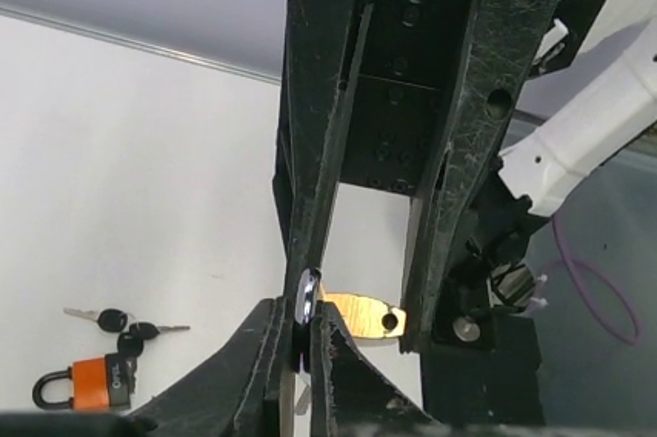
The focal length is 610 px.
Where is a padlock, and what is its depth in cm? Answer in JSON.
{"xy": [102, 379], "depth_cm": 47.9}
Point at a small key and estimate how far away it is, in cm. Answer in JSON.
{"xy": [111, 320], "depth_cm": 52.6}
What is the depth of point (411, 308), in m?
0.18
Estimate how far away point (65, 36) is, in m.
0.71
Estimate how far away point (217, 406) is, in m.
0.08
